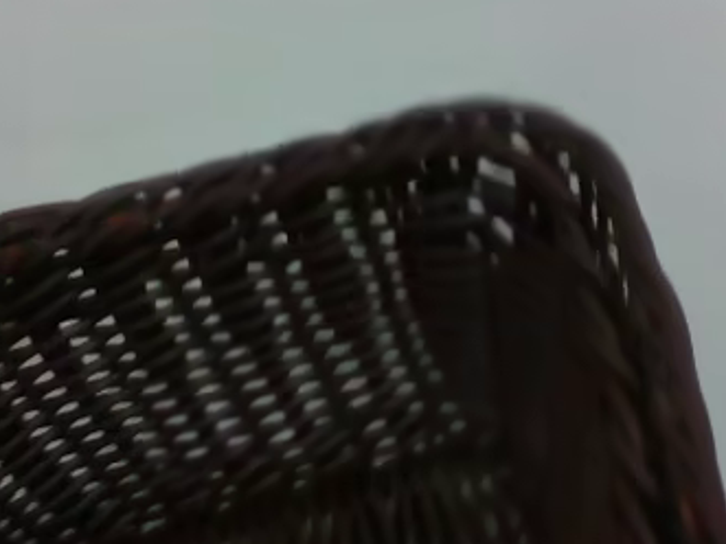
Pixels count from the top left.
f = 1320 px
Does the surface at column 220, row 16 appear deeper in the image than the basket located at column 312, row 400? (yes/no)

yes

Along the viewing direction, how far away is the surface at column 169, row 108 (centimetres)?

Looking through the camera, the surface at column 169, row 108 is about 47.8 cm away.

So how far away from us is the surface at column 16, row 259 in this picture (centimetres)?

Seen from the camera, the surface at column 16, row 259 lies at a depth of 31.2 cm.

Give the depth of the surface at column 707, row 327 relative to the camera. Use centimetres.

The camera sees the surface at column 707, row 327 at a depth of 41.9 cm.

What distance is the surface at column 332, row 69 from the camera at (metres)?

Looking through the camera, the surface at column 332, row 69 is about 0.492 m away.

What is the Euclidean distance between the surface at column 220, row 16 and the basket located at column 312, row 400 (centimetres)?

Measured point to point, the surface at column 220, row 16 and the basket located at column 312, row 400 are 20.3 cm apart.

